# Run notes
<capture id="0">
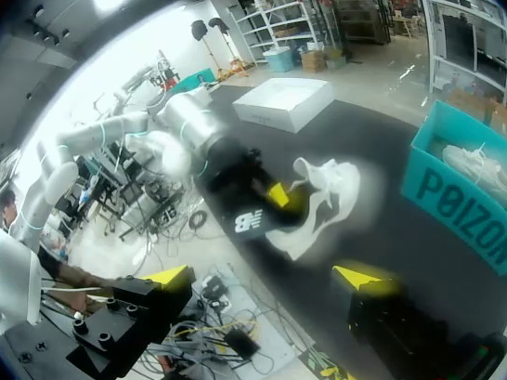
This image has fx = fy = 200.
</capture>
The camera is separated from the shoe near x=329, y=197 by 40.8 cm.
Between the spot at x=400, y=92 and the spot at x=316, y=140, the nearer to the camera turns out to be the spot at x=316, y=140.
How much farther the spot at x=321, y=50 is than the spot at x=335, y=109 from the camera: 193.5 cm.
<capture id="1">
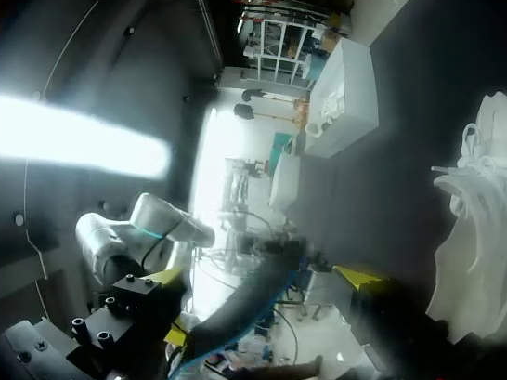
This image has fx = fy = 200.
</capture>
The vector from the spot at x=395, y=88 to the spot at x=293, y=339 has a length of 370.8 cm.
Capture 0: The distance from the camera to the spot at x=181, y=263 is 149.8 cm.
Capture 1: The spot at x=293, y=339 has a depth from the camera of 265.5 cm.
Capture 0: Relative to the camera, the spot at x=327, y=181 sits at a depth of 41.2 cm.
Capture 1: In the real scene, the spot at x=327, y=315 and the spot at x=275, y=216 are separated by 287.3 cm, point to point.
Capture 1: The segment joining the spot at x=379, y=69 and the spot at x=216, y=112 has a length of 500.0 cm.
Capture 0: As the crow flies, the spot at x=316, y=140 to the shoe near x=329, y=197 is 30.2 cm.
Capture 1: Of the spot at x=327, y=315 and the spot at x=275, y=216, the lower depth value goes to the spot at x=327, y=315.
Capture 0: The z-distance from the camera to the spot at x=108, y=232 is 236.5 cm.
